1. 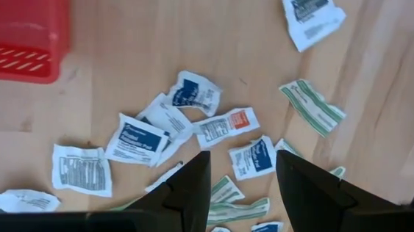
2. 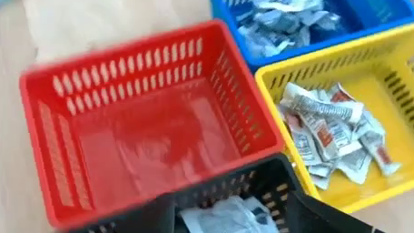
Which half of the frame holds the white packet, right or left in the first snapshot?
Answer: left
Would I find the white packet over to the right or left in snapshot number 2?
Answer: right
